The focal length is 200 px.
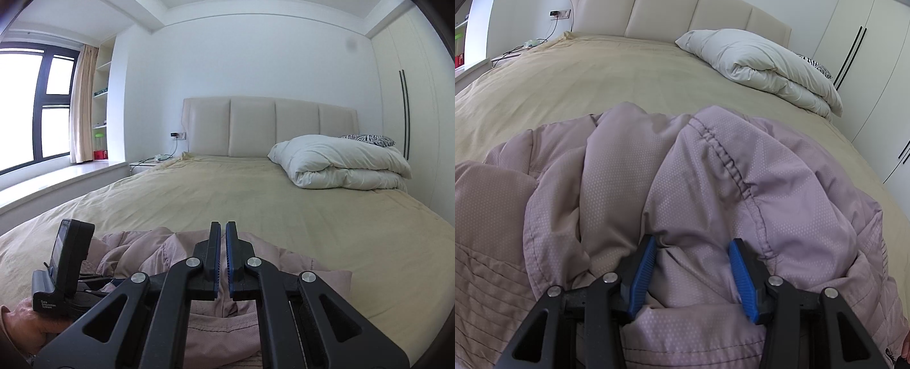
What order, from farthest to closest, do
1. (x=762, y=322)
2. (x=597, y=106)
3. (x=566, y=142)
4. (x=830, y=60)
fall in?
(x=830, y=60) → (x=597, y=106) → (x=566, y=142) → (x=762, y=322)

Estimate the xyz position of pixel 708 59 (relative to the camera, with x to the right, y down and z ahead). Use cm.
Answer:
(11.7, -61.2, 81.8)

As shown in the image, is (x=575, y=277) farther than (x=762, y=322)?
Yes

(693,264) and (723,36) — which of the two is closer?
(693,264)

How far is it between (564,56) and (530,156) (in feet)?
1.959

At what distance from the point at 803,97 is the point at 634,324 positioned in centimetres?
103.7

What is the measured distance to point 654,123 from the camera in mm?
168

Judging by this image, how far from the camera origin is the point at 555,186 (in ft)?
0.320

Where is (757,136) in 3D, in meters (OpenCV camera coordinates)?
(0.058, -0.037, 0.141)

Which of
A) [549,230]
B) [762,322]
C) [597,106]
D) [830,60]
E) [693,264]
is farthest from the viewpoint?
[830,60]

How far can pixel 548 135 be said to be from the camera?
0.146m

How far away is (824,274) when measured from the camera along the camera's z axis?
0.306ft

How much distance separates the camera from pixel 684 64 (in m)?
0.690

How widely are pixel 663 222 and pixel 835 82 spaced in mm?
2104

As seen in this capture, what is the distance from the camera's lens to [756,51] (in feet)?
1.998

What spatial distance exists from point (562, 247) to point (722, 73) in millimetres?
846

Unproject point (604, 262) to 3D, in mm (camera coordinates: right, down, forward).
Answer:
(-44, 43, 98)

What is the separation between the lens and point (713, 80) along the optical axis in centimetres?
59.0

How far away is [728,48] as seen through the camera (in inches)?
26.11

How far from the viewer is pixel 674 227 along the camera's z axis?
0.120 metres

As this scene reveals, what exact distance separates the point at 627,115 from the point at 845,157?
68.0 centimetres

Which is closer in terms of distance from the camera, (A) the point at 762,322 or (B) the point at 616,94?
(A) the point at 762,322

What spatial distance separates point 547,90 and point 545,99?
47mm
